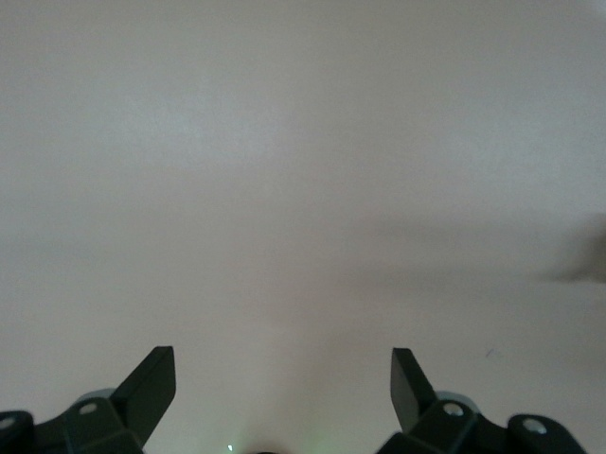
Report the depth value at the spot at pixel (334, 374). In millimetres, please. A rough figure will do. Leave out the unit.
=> 671
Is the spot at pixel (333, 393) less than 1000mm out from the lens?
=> Yes.
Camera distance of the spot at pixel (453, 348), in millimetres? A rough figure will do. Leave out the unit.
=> 658
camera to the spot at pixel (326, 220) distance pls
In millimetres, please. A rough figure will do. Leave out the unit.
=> 625
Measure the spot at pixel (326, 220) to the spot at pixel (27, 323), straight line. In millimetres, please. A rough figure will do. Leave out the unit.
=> 578
